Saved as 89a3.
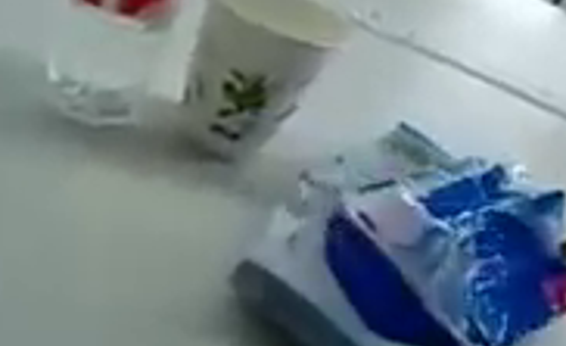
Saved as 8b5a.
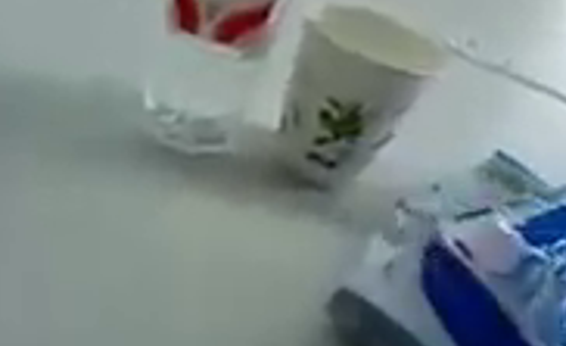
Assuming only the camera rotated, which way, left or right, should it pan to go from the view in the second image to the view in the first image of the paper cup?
right
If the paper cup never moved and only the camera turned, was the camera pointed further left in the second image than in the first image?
yes
